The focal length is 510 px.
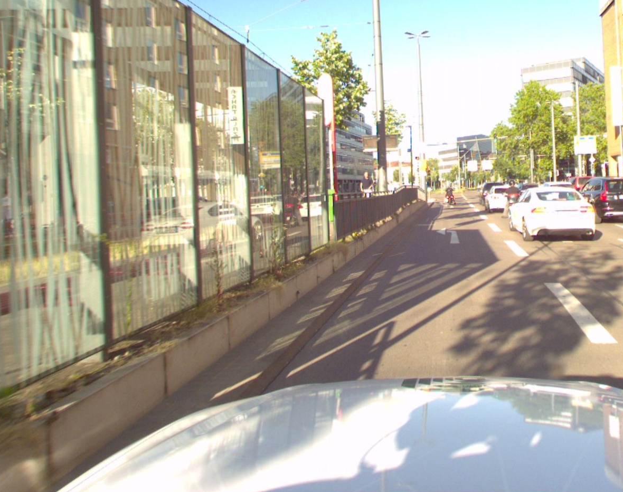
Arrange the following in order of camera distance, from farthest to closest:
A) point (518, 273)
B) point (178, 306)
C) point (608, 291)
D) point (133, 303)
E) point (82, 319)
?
point (518, 273)
point (608, 291)
point (178, 306)
point (133, 303)
point (82, 319)

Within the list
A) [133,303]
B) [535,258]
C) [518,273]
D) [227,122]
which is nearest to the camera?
[133,303]

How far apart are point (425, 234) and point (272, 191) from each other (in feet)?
33.6

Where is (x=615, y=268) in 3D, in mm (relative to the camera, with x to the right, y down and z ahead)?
(5389, 460, 8244)

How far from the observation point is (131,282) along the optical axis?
3.85m

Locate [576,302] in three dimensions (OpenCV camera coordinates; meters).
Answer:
(3.35, 0.75, 6.04)

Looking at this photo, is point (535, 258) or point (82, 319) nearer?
point (82, 319)

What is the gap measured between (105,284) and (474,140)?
152 feet

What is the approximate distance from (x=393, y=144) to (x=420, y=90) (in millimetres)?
20517

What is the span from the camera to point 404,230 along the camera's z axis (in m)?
16.3

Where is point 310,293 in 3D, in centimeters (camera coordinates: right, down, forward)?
(5, 61, 707)

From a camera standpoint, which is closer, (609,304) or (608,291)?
(609,304)

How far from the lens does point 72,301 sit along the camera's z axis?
3652 millimetres

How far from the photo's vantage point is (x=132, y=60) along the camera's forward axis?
4043 millimetres

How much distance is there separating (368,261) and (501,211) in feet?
62.6

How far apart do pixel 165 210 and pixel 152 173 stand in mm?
420

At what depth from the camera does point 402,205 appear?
2167 centimetres

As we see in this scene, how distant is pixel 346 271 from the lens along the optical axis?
28.7 ft

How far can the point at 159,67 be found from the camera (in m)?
4.41

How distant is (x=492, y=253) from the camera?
10.9 meters

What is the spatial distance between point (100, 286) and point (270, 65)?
3999 mm

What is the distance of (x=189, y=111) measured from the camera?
4791 millimetres
